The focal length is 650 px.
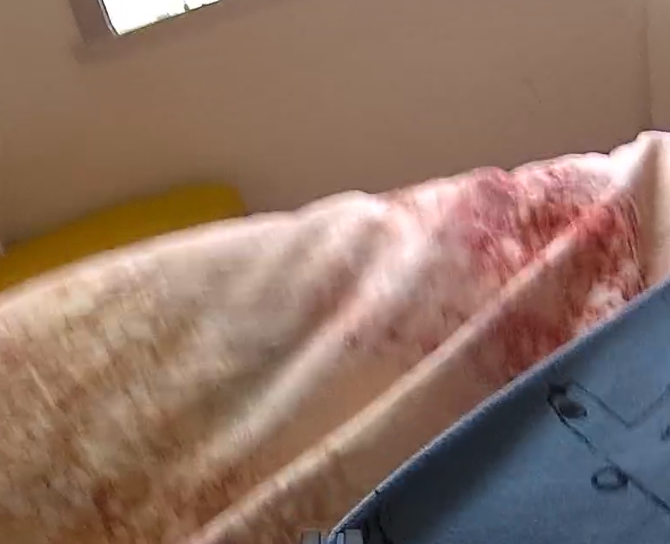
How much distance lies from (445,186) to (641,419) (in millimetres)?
156

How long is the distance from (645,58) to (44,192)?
1462mm

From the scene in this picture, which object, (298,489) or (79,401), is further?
(79,401)

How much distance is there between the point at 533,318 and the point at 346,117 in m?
1.253

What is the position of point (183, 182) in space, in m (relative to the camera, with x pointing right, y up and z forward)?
(-0.339, 0.209, 1.419)

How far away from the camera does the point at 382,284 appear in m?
0.239

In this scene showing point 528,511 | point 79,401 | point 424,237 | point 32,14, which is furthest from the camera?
point 32,14

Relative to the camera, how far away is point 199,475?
18.7 cm

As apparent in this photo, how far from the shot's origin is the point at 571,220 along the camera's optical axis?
252mm

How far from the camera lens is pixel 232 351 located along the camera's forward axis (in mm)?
223

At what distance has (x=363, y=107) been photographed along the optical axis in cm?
140.3

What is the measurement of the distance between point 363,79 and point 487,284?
1.223 m

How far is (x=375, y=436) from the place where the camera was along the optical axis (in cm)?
18.7

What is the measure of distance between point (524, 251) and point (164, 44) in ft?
3.989

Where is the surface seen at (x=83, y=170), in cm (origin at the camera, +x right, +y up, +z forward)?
(-56.0, 24.5, 135.9)

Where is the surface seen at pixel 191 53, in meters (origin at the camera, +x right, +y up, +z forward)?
(-0.299, 0.473, 1.290)

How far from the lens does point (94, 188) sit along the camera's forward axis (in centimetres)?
138.2

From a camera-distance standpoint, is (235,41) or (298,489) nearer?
(298,489)

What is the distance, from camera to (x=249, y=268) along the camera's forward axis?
25.4 centimetres

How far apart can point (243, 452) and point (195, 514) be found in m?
0.025

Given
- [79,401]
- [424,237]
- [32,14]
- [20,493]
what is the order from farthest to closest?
[32,14]
[424,237]
[79,401]
[20,493]

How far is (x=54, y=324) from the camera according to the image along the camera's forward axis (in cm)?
22.9
